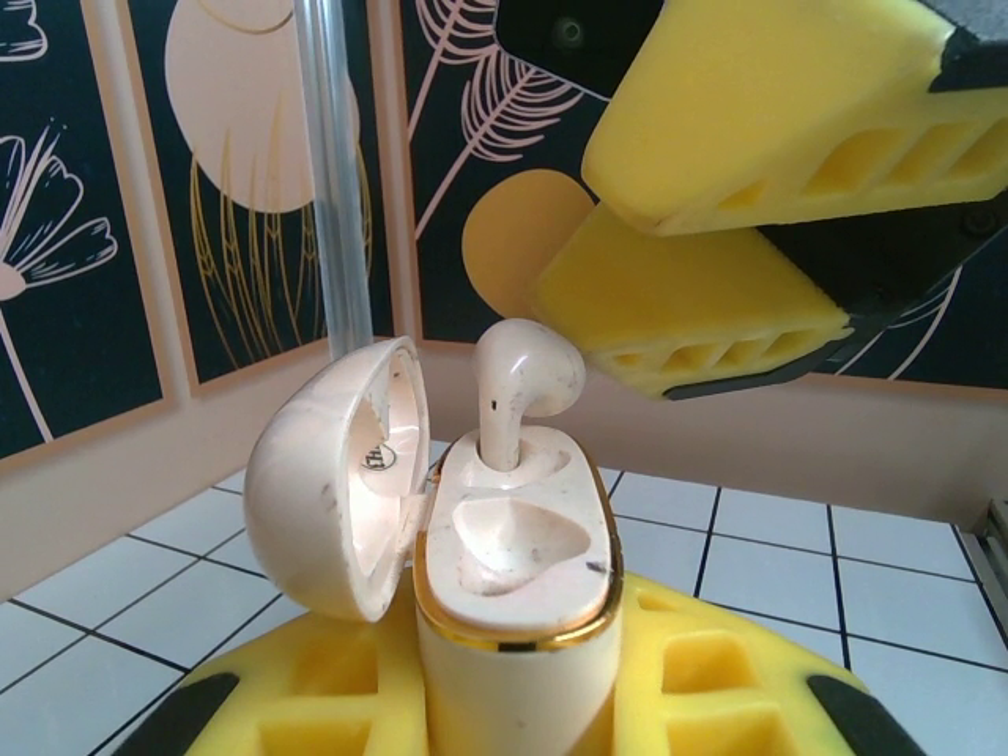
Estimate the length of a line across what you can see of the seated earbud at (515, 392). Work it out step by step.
Physical size ≈ 1.4 cm
Edges: (474, 355), (542, 416)
Size in the image = √((542 − 474)² + (416 − 355)²) = 91 px
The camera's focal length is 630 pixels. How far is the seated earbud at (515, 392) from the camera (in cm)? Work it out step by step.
Depth = focal length × physical size ÷ size in the image = 630 × 1.4 ÷ 91 = 9.7 cm
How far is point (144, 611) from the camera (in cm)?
47.0
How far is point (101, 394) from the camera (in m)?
0.54
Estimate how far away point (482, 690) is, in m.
0.06
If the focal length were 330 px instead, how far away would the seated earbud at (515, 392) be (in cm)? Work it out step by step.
Depth = focal length × physical size ÷ size in the image = 330 × 1.4 ÷ 91 = 5.1 cm
